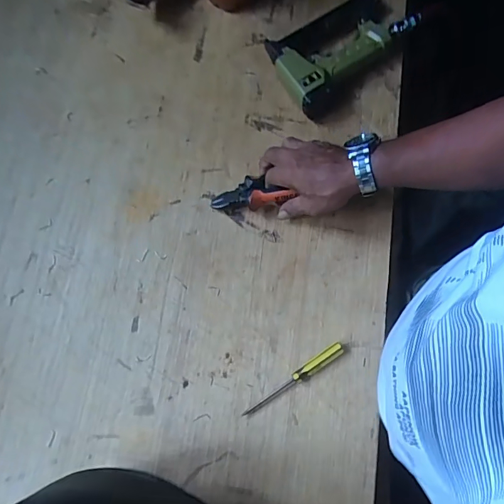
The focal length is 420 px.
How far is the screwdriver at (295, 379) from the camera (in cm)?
52.9
